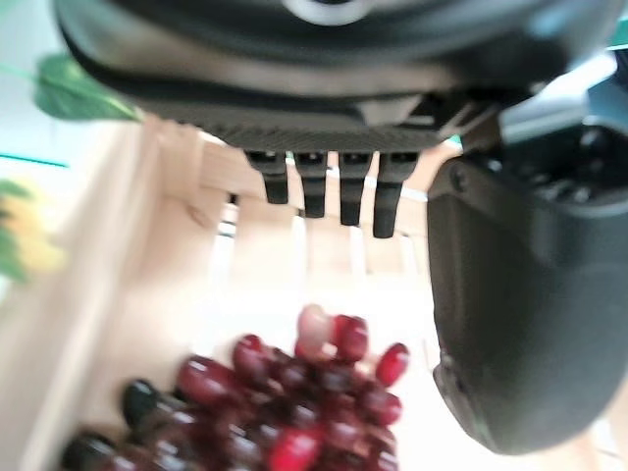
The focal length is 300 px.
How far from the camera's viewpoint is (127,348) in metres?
0.185

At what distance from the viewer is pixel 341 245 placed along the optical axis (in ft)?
0.908

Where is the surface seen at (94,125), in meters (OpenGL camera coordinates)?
(-0.106, 0.054, -0.135)

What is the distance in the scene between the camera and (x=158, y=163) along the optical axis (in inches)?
8.14

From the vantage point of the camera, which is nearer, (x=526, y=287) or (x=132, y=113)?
(x=526, y=287)

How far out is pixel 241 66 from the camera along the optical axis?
1.90 inches

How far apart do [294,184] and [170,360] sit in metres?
0.155

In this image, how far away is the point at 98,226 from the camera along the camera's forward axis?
0.140 meters

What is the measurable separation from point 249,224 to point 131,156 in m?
0.099

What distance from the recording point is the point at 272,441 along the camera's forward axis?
0.144 meters

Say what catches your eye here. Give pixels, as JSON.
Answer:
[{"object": "red grapes", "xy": [314, 392]}]

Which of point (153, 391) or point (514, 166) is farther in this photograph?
point (153, 391)

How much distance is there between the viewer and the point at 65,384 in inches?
5.30

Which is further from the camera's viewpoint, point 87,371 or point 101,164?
point 87,371

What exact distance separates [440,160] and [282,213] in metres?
0.138

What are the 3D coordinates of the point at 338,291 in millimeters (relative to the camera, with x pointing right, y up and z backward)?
(8, -39, -255)

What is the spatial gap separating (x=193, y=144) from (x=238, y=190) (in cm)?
5.3

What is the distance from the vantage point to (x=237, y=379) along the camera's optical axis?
0.167 metres
